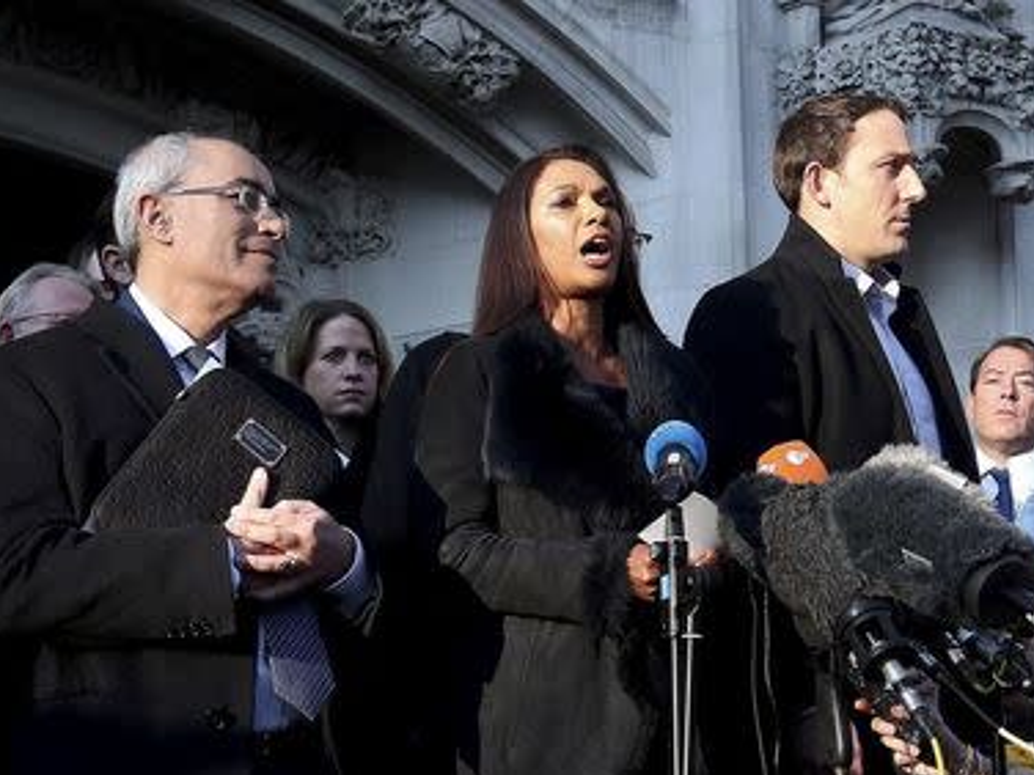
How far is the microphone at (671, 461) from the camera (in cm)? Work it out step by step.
Opposite edges: (675, 419), (675, 503)
True size parallel to the image plane ~ 15.0 cm
Size in pixels = 503 - 419 = 84 px
Focal length ~ 2150 px
Distance from the camera = focal length * true size / size in pixels = 2150 * 15.0 / 84 = 383.9 cm
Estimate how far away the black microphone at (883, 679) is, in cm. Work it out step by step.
Opposite edges: (866, 598), (920, 743)
True size parallel to the image plane ~ 25.9 cm
Size in pixels = sqrt((920 - 866)**2 + (743 - 598)**2) = 155 px
Distance from the camera = focal length * true size / size in pixels = 2150 * 25.9 / 155 = 359.3 cm
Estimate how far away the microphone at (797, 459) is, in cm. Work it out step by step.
Opposite edges: (761, 453), (828, 477)
True size parallel to the image plane ~ 14.3 cm
Size in pixels = sqrt((828 - 761)**2 + (477 - 453)**2) = 71 px
Distance from the camera = focal length * true size / size in pixels = 2150 * 14.3 / 71 = 433.0 cm
